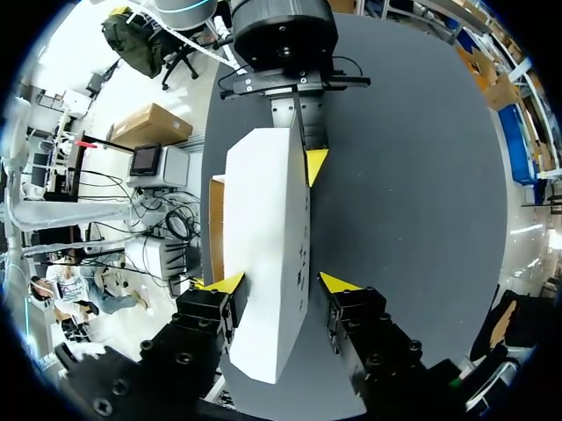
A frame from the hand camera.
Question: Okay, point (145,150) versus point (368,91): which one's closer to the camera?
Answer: point (368,91)

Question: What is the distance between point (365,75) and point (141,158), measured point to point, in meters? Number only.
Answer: 1.172

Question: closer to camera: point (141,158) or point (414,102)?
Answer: point (414,102)

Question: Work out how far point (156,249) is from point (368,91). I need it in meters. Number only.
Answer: 1.138

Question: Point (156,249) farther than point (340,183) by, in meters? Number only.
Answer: 0.589

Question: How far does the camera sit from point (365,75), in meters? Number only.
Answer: 0.253

